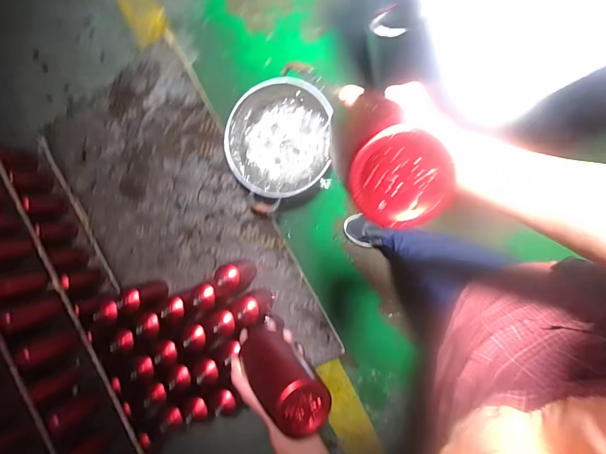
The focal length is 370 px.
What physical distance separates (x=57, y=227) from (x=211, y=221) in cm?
48.5

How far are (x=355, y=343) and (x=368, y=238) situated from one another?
372mm

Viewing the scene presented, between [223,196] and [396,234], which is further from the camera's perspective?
[223,196]

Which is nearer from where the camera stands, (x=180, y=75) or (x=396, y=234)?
(x=396, y=234)

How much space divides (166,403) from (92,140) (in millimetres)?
880

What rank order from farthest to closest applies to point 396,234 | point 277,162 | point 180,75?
point 180,75 → point 277,162 → point 396,234

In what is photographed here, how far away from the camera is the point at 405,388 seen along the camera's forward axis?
1.19 meters

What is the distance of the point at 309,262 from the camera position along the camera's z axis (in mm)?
1240

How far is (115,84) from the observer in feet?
4.05

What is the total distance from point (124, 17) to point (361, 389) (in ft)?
5.10

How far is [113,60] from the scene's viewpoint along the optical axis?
1334mm

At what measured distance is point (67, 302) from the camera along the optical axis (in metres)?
1.10

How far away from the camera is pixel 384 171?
249mm

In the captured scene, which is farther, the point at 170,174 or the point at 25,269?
the point at 170,174

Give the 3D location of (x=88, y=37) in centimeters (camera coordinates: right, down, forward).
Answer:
(-77.5, -68.6, 134.1)

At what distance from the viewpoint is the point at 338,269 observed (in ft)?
4.09

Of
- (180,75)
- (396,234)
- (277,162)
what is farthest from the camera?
(180,75)

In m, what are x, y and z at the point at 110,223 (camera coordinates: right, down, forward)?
(-0.646, -0.012, 1.242)

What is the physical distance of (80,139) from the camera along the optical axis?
1240mm

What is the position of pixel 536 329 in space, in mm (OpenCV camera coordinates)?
(271, 119, 429)

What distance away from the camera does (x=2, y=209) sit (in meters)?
1.01

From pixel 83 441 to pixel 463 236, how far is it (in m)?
1.03

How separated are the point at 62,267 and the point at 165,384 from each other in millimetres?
473
